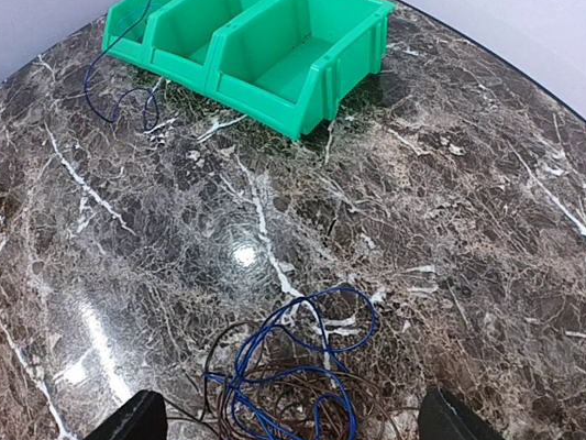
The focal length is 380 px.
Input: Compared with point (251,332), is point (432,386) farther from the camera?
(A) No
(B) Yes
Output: A
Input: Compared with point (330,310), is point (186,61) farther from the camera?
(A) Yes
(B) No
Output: A
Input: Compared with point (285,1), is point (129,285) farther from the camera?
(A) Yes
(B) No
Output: B
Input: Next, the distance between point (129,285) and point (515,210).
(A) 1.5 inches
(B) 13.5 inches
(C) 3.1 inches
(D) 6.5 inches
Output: B
